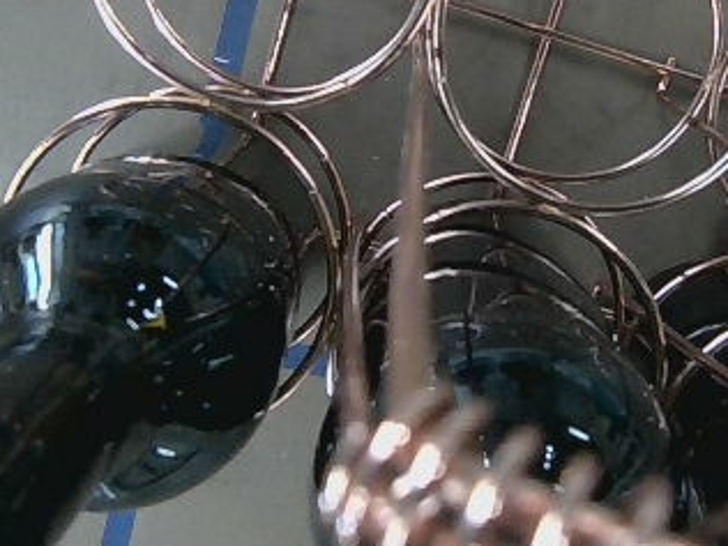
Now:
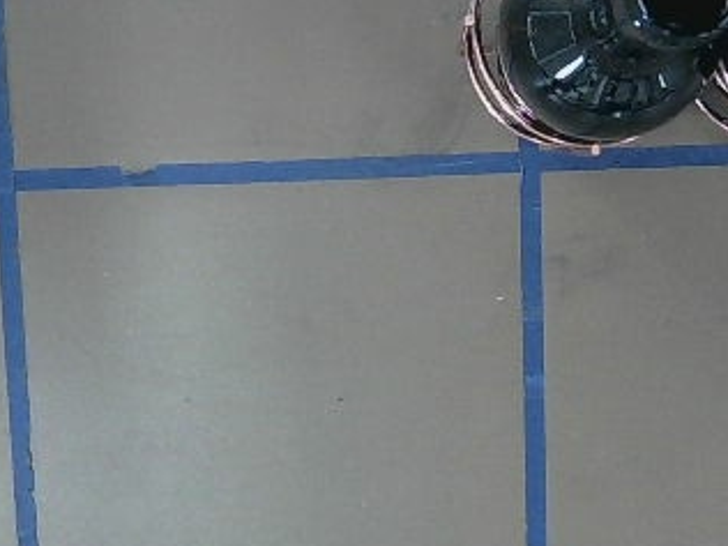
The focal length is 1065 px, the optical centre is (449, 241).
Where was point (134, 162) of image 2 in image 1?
out of view
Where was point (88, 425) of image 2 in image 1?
out of view
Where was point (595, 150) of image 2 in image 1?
hidden
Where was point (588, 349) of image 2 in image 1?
out of view
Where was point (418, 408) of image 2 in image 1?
out of view
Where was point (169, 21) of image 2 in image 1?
out of view
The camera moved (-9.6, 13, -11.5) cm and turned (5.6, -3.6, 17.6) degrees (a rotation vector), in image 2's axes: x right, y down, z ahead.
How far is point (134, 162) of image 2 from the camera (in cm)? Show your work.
Same point in image 1: out of view, so can't triangulate
Estimated depth ≈ 49.5 cm
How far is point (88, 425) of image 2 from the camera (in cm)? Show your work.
Same point in image 1: out of view, so can't triangulate
Estimated depth ≈ 50.7 cm
